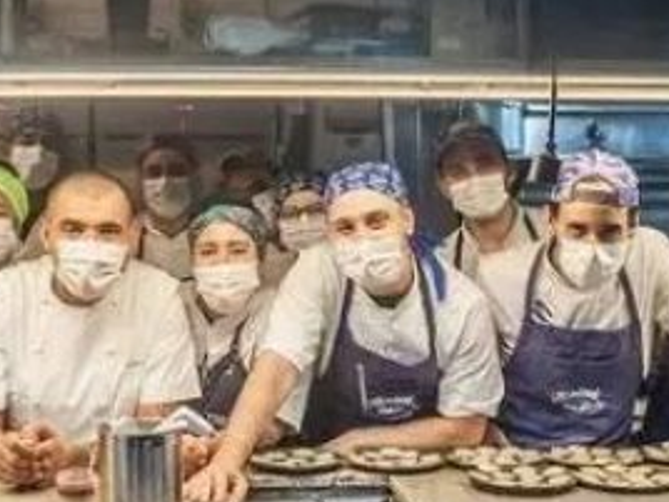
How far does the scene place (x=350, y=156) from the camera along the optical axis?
15.1 ft

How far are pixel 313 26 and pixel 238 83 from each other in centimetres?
116

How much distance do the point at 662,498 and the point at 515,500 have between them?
34cm

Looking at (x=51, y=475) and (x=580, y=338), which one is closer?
(x=51, y=475)

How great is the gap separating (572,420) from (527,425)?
0.13 metres

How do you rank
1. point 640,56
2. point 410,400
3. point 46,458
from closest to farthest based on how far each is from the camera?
point 46,458 → point 410,400 → point 640,56

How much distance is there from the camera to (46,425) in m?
2.98

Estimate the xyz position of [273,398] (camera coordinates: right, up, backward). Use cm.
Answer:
(-16, -37, -299)

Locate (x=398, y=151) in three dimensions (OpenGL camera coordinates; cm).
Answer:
(25, 39, -461)

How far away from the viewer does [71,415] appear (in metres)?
3.14

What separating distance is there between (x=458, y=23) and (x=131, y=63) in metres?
1.43

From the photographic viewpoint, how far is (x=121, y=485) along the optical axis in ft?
8.09

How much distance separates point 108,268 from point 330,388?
710 mm

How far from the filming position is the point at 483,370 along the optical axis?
321cm

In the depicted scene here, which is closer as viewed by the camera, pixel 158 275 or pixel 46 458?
pixel 46 458

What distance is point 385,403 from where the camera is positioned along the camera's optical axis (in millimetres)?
3248

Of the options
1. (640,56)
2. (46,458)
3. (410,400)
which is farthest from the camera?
(640,56)

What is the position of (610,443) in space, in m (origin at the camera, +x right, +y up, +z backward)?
(0.77, -0.54, -3.33)

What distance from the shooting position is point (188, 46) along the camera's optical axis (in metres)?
4.15

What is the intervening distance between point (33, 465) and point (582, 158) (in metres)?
1.61

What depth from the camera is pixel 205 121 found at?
4556 millimetres

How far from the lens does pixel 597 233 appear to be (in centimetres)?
318
